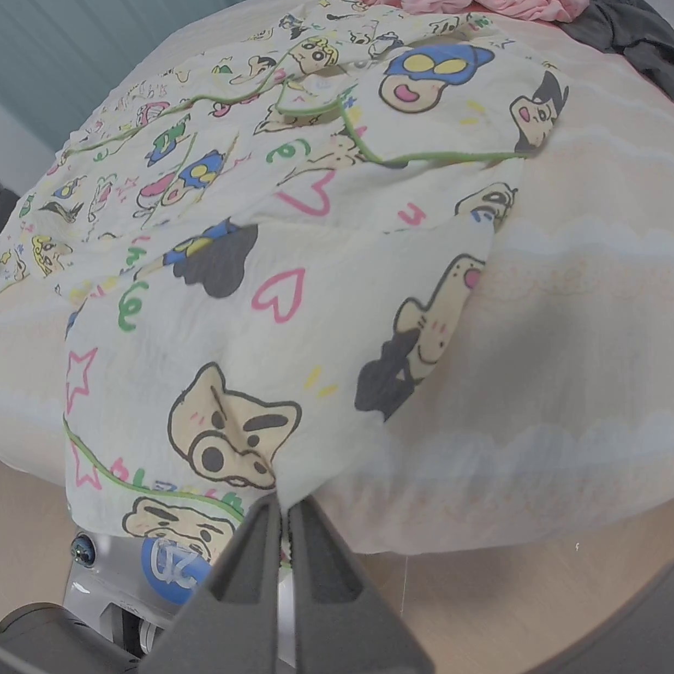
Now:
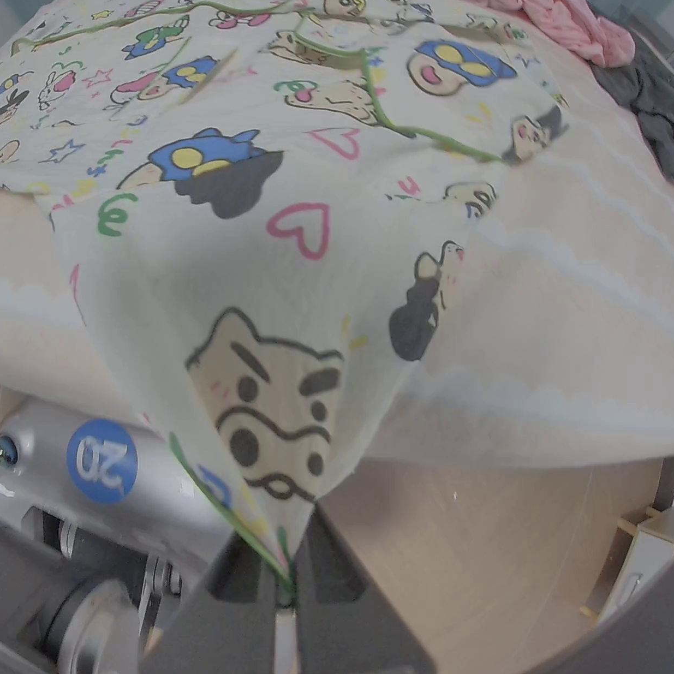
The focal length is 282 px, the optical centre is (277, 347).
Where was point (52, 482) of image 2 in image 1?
[128, 582]
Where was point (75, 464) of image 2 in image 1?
[150, 565]
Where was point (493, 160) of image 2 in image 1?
[505, 157]
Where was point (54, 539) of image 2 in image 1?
[134, 638]
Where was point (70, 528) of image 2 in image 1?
[149, 627]
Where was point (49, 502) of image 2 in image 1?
[127, 601]
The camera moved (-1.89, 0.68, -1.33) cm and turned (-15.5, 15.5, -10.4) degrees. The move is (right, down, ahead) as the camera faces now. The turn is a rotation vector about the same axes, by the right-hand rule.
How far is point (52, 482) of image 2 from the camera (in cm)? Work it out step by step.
In image 1: (128, 582)
Lens distortion: too large to triangulate
Estimated depth ≈ 27.3 cm
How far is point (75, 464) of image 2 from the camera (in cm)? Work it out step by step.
In image 1: (150, 565)
Lens distortion: too large to triangulate
Estimated depth ≈ 27.0 cm
